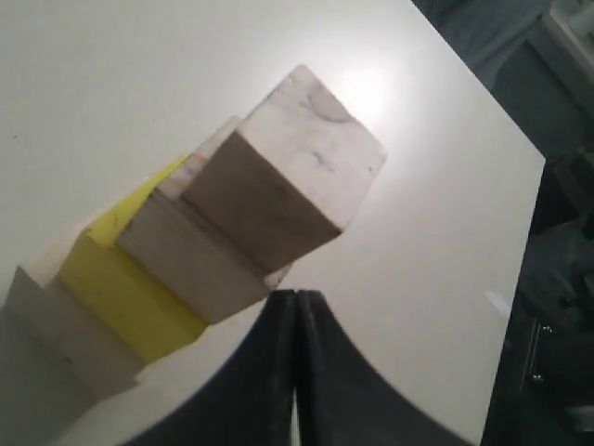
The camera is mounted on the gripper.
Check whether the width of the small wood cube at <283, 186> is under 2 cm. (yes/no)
no
